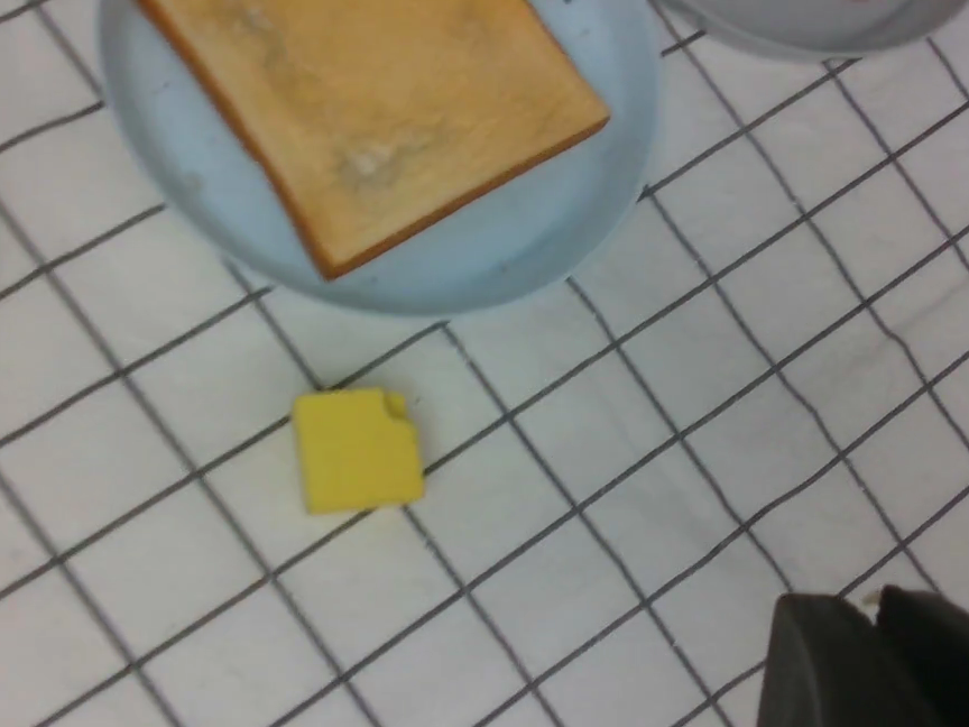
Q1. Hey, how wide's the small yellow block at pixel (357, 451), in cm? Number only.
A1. 3.6

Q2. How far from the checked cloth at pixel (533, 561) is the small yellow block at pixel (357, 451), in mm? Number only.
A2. 77

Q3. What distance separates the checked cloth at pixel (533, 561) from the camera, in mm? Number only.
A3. 335

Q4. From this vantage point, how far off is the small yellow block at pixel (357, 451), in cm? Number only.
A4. 29.5

